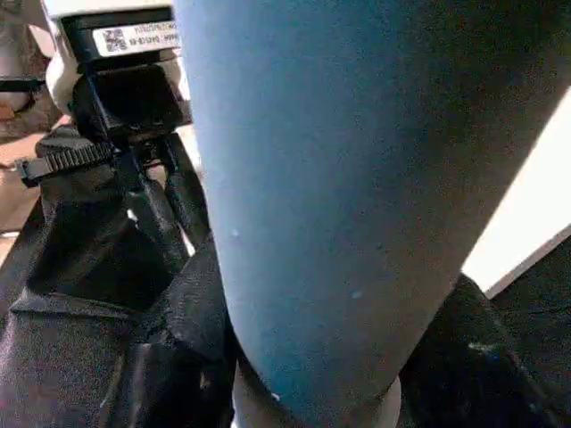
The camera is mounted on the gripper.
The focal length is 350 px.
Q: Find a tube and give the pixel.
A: [330, 196]
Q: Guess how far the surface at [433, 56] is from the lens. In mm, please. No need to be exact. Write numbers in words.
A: thirty-three millimetres
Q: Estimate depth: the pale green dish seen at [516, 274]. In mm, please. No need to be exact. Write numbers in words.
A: not in view
